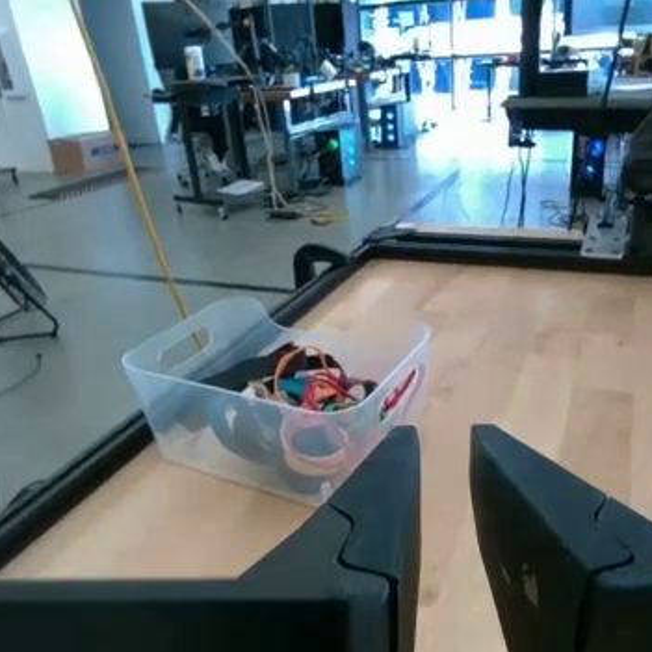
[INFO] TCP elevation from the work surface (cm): 20.3
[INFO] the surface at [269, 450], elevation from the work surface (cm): 4.3
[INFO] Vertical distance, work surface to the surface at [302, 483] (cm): 2.3
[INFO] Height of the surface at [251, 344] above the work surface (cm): 4.4
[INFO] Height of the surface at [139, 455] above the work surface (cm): 0.0
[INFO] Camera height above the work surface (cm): 27.0
